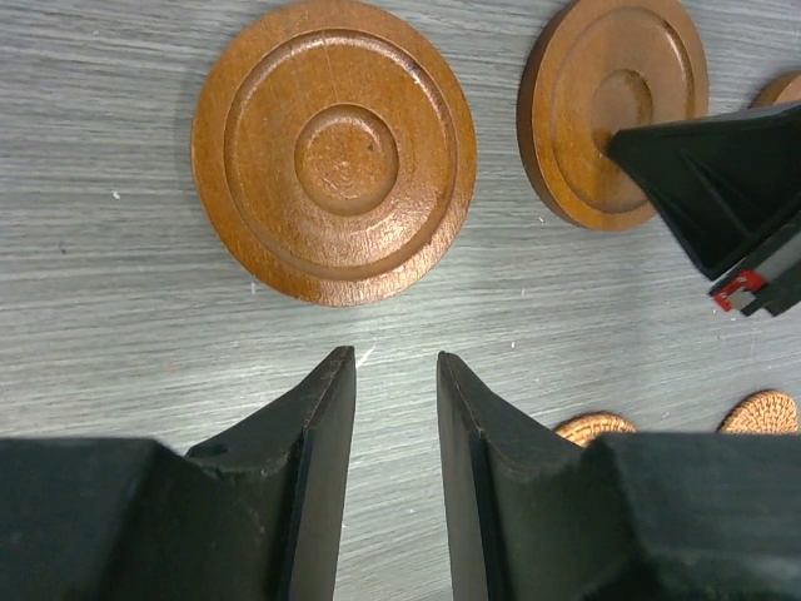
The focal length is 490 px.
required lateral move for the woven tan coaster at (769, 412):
Right
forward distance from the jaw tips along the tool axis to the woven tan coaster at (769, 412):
0.08m
